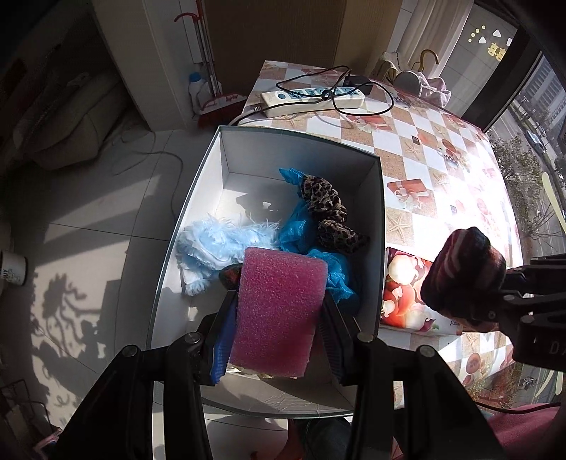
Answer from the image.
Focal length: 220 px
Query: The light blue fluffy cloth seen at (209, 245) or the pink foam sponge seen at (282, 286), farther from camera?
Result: The more distant is the light blue fluffy cloth.
